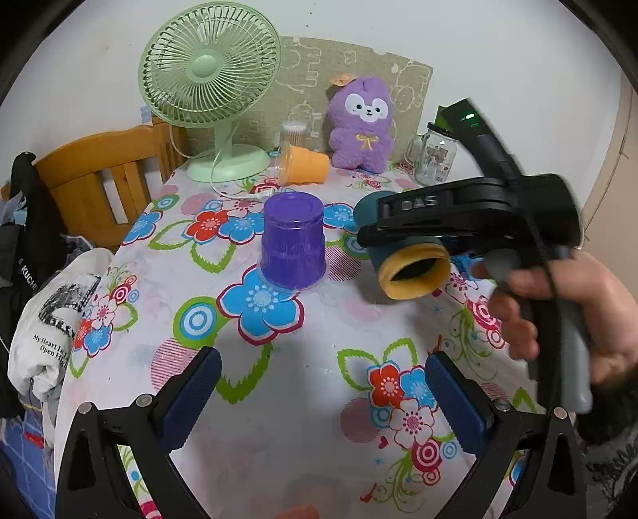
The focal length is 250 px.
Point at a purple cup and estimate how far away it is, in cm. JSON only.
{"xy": [293, 242], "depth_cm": 20.2}
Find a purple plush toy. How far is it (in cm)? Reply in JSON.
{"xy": [361, 123], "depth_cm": 40.3}
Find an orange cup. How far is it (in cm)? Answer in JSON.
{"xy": [304, 164], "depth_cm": 35.8}
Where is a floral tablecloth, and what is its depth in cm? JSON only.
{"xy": [279, 399], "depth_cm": 17.0}
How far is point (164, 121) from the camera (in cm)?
36.8
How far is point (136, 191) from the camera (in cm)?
47.7
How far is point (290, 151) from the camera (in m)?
0.34
